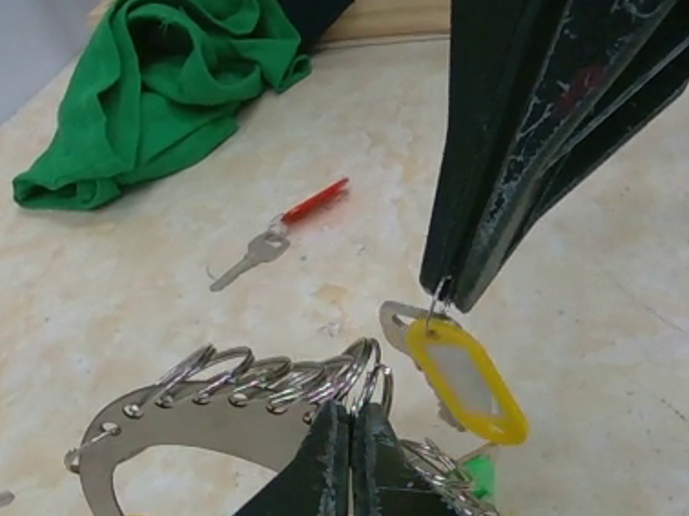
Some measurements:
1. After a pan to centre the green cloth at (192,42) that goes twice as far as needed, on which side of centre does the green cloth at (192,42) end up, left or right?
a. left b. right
b
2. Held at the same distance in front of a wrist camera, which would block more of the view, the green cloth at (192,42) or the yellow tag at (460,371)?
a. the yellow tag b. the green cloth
b
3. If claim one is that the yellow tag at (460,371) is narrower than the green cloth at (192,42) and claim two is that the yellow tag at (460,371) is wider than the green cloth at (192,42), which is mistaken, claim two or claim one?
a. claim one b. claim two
b
